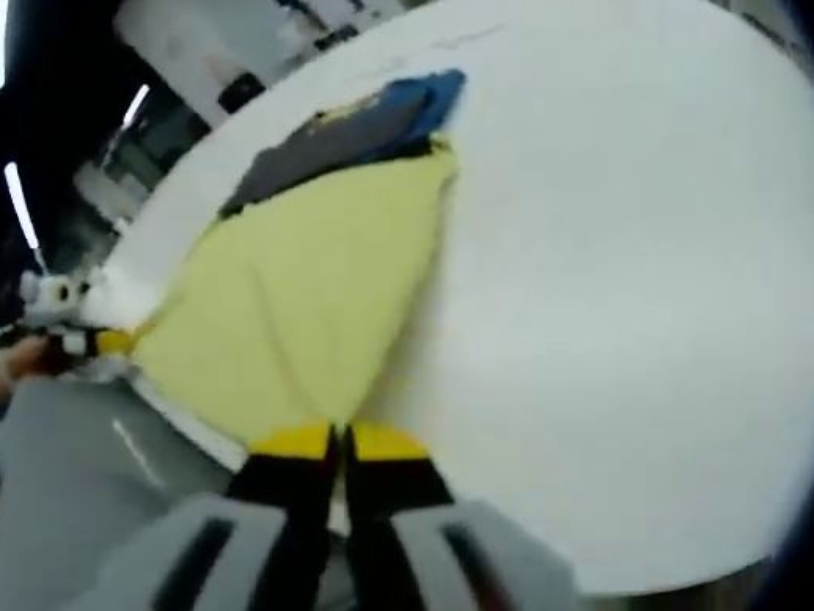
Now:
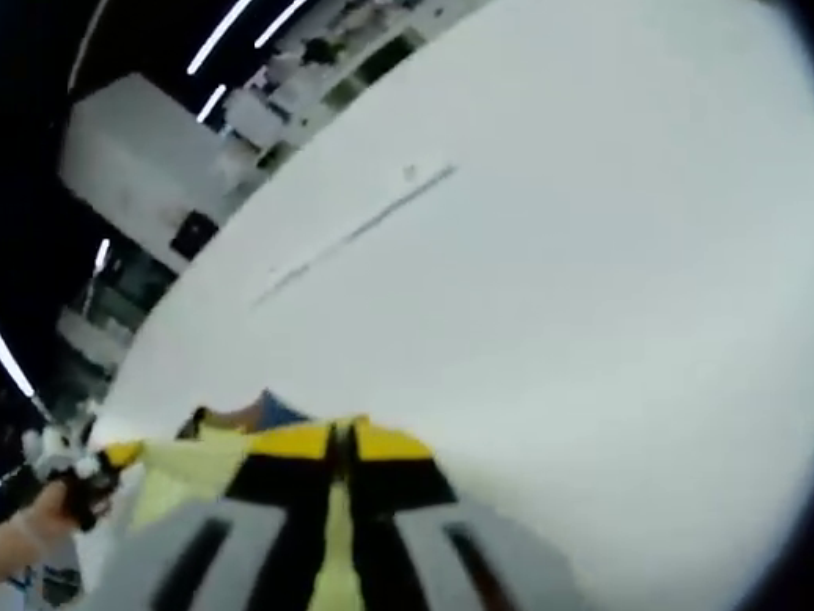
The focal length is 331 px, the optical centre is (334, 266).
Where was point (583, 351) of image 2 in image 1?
[540, 70]
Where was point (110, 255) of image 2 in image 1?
[143, 107]
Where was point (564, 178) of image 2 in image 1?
[551, 37]
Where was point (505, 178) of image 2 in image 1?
[524, 36]
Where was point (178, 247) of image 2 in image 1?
[223, 102]
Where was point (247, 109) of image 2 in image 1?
out of view
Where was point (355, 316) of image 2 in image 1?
[436, 73]
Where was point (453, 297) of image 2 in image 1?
[489, 63]
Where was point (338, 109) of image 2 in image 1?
[408, 12]
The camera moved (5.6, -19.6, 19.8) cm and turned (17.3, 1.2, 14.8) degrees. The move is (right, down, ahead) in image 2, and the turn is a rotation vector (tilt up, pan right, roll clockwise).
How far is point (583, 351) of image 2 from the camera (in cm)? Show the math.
Match in image 1: (540, 70)
Lens distortion: too large to triangulate
Estimated depth ≈ 10.0 cm
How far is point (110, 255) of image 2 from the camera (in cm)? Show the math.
Match in image 1: (143, 107)
Lens distortion: too large to triangulate
Estimated depth ≈ 463.4 cm
